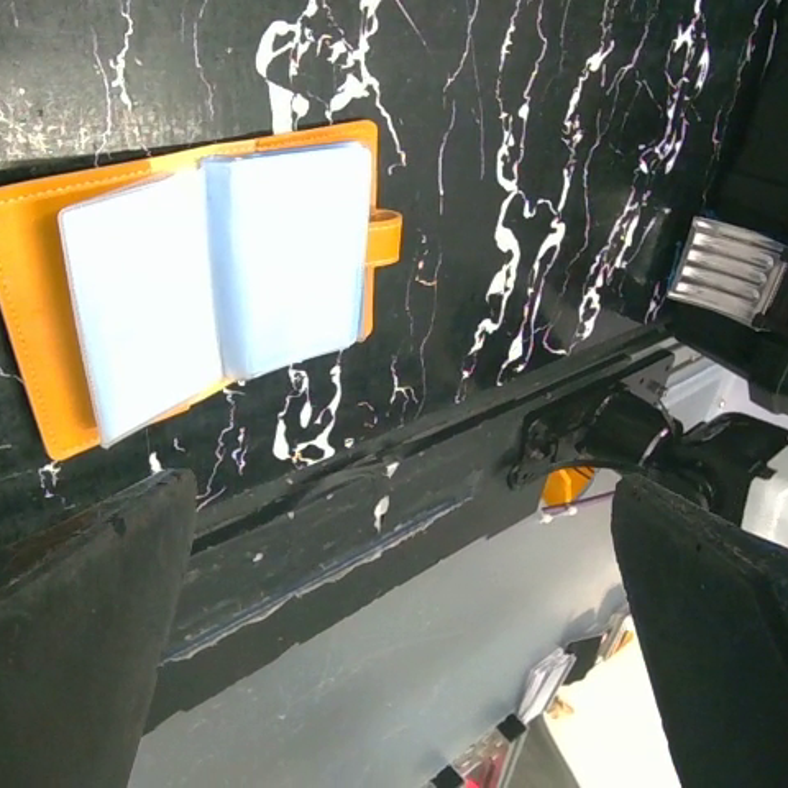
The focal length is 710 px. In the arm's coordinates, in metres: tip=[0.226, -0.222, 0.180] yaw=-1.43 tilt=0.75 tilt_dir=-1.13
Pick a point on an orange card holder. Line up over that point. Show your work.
Orange card holder: at (15, 209)
Going straight down, the gripper lands at: (117, 252)
Gap right in the image ≈ -0.023 m
Gap up in the image ≈ 0.017 m
Image right, in the arm's axes = (cos(yaw), sin(yaw)) = (cos(-1.43), sin(-1.43)) = (0.140, -0.990)
Image up, in the arm's axes = (-sin(yaw), cos(yaw)) = (0.990, 0.140)
Move = gap right × image right + gap up × image up = -0.023 × (0.140, -0.990) + 0.017 × (0.990, 0.140) = (0.014, 0.025) m
Target = tip + move = (0.226, -0.222) + (0.014, 0.025) = (0.240, -0.197) m
Distance to move = √(0.014² + 0.025²) = 0.029 m
Lined up before moving (within 0.02 m)? 0.029 ≥ 0.02, so no
